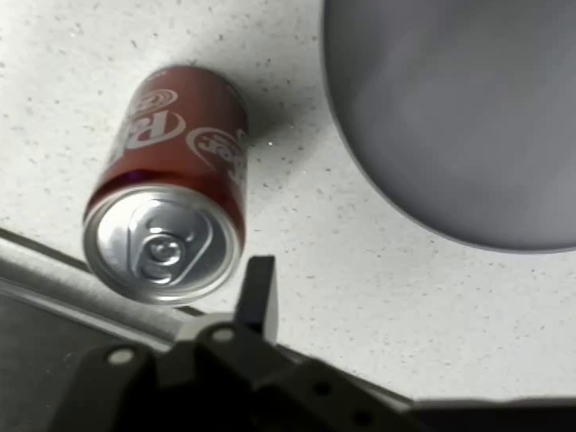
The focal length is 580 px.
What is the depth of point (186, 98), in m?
0.238
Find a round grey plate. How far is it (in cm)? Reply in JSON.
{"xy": [541, 134], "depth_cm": 30.7}
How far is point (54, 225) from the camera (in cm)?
31.4
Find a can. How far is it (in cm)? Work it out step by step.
Location: (165, 207)
Endpoints: (97, 183), (244, 186)
Span in pixels = sqrt((244 - 97)^2 + (186 - 183)^2) = 147 px
Actual span: about 5.2 cm
Distance = focal length * actual span / span in pixels = 580 * 5.2 / 147 = 20.5 cm
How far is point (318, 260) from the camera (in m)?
0.346
